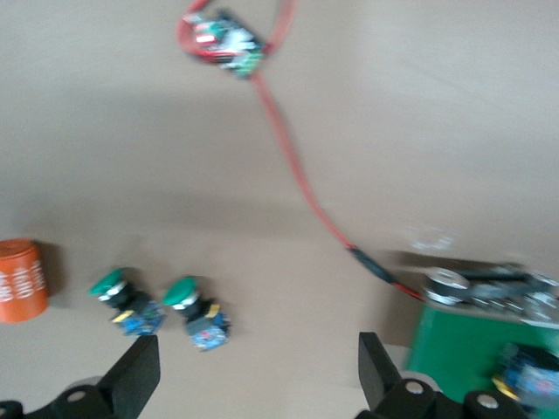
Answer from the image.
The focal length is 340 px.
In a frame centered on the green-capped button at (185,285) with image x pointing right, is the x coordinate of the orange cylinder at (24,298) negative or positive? negative
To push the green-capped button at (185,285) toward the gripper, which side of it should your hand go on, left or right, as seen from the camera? left
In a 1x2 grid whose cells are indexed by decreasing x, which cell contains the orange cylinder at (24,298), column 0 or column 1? column 1
